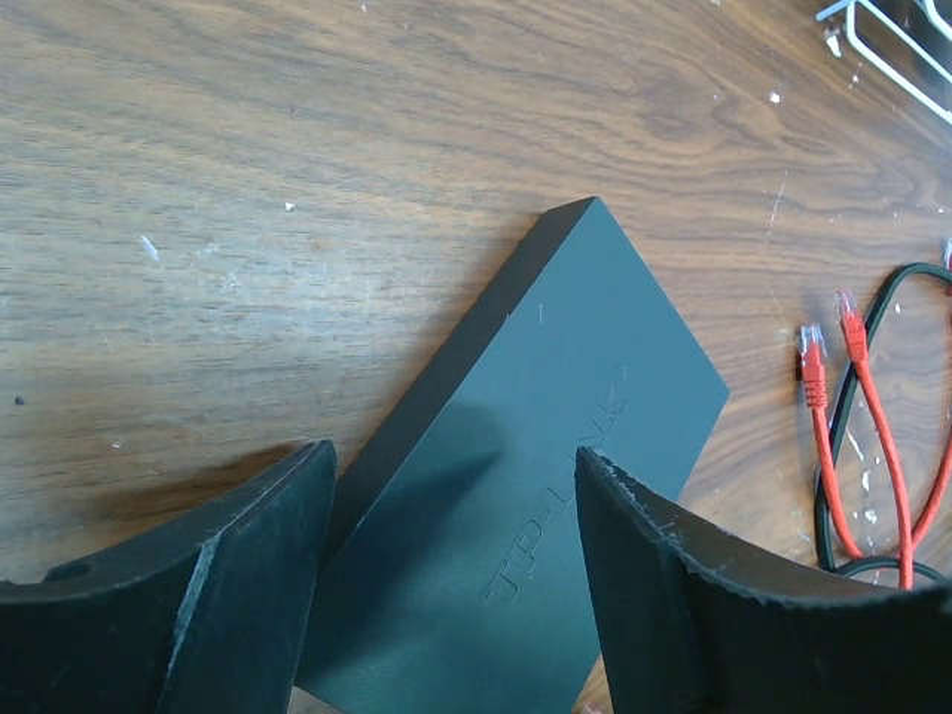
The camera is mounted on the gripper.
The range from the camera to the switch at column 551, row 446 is 6.7 inches.
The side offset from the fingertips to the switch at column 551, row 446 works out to 1.1 inches to the right.
